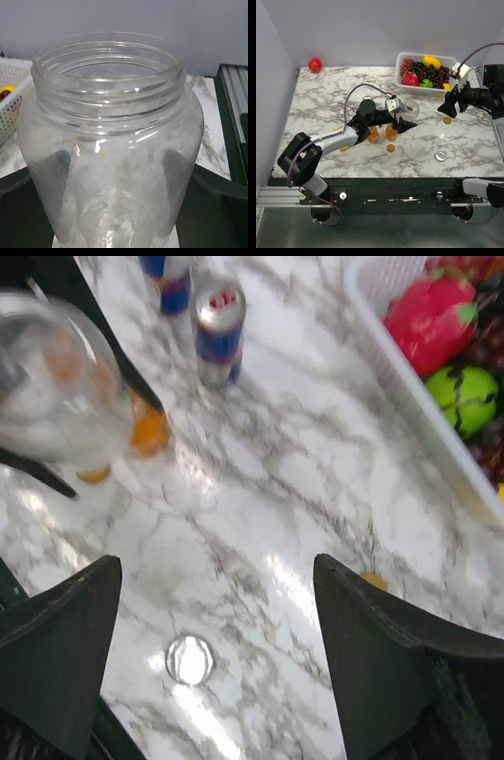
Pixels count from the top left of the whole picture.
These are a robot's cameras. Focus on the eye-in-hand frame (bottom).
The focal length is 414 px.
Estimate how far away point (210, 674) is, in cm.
45.6
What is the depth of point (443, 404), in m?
0.420
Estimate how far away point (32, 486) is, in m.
0.482
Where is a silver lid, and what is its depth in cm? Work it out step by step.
Location: (189, 658)
Edge pixels: (189, 633), (189, 684)
Size in the image = 684 - 633 = 51 px
Actual size ≈ 5.6 cm
Distance from the camera = focal length × actual size / size in the image = 414 × 5.6 / 51 = 45.5 cm
